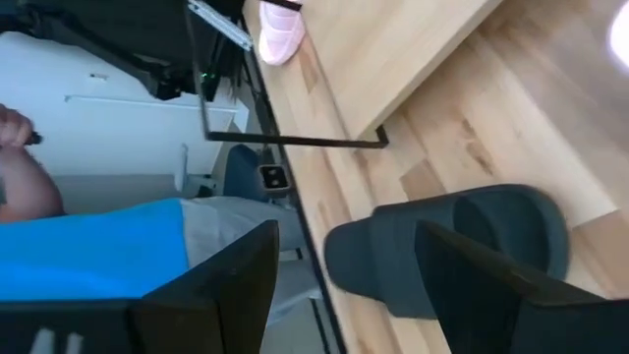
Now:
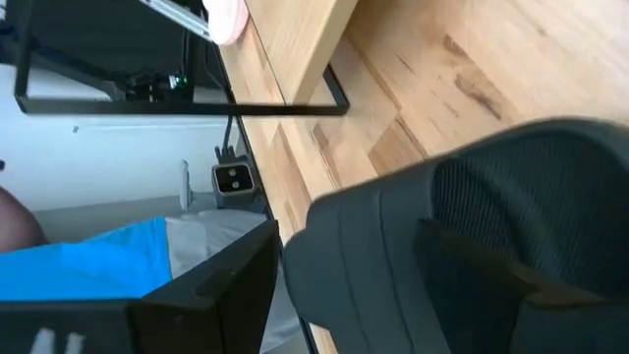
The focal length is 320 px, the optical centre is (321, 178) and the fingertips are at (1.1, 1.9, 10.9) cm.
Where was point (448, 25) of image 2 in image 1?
[467, 114]
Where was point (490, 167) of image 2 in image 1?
[486, 206]
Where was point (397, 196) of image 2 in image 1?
[435, 213]
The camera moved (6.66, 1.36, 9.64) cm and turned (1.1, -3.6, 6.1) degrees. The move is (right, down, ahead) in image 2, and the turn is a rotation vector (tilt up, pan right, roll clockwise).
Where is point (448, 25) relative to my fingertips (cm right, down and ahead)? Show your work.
Match in image 1: (467, 114)
Lens distortion: small
Corrected for the turn = (467, 114) rotated by (-1.1, 3.6, -6.1) degrees = (484, 102)
Parallax in y = 102 - 25 = 77 px
Pixels from centre = 102 - 178 = -76 px
Depth = (focal length * move down - pixels from centre * move ahead) / parallax = (320 * 1.36 - (-76) * 9.64) / 77 = (435.2 - (-732.64)) / 77 = 1167.84 / 77 = 15.2 cm
Right of the camera = (x - centre x) * depth / focal length = (448 - 321) * 15.2 / 320 = 6.0 cm
Down from the camera = (y - centre y) * depth / focal length = (25 - 178) * 15.2 / 320 = -7.3 cm
From the fingertips = (right, down, depth) - fingertips = (6.0, -7.3, 15.2) - (1.1, 1.9, 10.9) = (4.9, -9.2, 4.3) cm
Is that point where the fingertips would close? no
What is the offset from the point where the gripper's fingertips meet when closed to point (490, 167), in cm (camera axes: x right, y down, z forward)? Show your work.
Match in image 1: (486, 206)
Lens distortion: small
Corrected for the turn = (486, 206) rotated by (-1.1, 3.6, -6.1) degrees = (515, 194)
Parallax in y = 194 - 167 = 27 px
Pixels from centre = 194 - 178 = 16 px
Depth = (focal length * move down - pixels from centre * move ahead) / parallax = (320 * 1.36 - 16 * 9.64) / 27 = (435.2 - 154.24) / 27 = 280.96 / 27 = 10.4 cm
Right of the camera = (x - centre x) * depth / focal length = (490 - 321) * 10.4 / 320 = 5.5 cm
Down from the camera = (y - centre y) * depth / focal length = (167 - 178) * 10.4 / 320 = -0.4 cm
From the fingertips = (right, down, depth) - fingertips = (5.5, -0.4, 10.4) - (1.1, 1.9, 10.9) = (4.4, -2.3, -0.5) cm
Is that point where the fingertips would close? no
